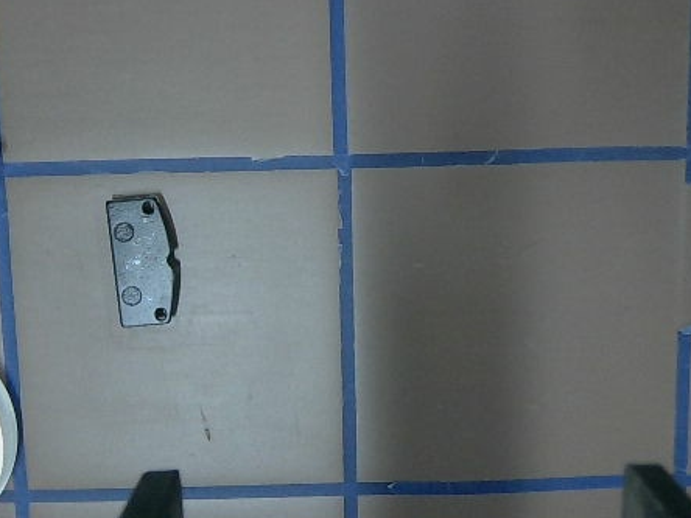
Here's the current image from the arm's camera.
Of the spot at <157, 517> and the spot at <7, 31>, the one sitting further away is the spot at <7, 31>.
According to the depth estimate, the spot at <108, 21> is 18.9 inches from the camera.
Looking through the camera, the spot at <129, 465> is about 21.0 inches away.
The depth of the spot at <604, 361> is 20.5 inches.
